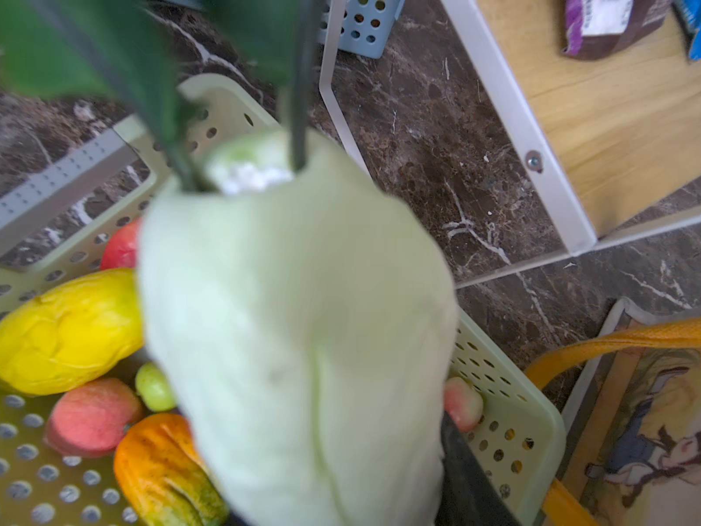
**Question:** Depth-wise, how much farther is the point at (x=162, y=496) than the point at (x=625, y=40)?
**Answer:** about 4.4 cm

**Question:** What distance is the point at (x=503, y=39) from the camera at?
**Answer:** about 11.1 cm

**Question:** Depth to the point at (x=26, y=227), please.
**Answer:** about 14.9 cm

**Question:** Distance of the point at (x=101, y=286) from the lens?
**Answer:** about 13.9 cm

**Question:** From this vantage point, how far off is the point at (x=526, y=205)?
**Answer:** about 29.8 cm

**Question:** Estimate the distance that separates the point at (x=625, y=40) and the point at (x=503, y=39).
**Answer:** about 5.6 cm

